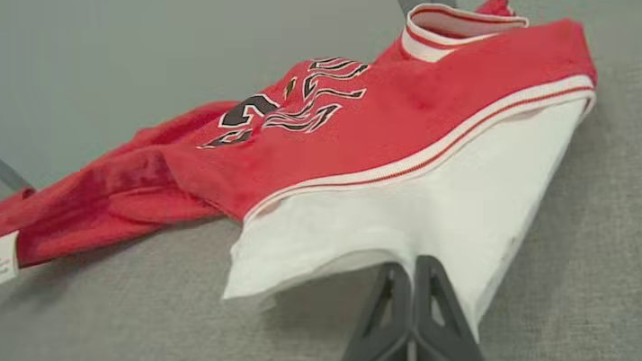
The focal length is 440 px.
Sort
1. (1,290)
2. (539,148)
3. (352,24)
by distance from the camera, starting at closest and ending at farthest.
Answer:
(539,148)
(1,290)
(352,24)

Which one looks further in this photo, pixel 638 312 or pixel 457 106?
pixel 457 106

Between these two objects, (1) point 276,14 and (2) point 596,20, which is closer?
(2) point 596,20

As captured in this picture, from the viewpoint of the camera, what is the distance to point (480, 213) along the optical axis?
13.7 cm

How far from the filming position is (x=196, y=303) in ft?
0.69

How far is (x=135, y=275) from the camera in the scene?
0.26 meters

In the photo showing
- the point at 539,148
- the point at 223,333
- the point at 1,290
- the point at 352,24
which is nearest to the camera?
the point at 539,148

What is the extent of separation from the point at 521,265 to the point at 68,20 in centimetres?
79.7

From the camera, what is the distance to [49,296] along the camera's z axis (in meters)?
0.30

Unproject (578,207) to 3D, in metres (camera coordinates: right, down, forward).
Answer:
(0.092, 0.009, 0.146)

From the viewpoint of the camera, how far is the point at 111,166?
0.28 m

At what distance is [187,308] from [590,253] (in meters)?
0.17

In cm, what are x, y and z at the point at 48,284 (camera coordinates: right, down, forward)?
(-17.9, 7.0, 31.5)

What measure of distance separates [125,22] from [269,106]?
51.4 centimetres

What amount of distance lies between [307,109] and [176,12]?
488 millimetres

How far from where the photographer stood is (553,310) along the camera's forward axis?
12.2cm

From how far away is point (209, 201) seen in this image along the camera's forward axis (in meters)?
0.25

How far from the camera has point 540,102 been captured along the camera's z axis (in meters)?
0.16

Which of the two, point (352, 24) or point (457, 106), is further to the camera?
point (352, 24)

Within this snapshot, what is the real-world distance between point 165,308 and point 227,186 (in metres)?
0.07

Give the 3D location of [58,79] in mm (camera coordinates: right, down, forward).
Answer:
(-436, -167, 842)

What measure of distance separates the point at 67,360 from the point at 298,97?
19.6cm

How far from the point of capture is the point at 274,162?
239 mm
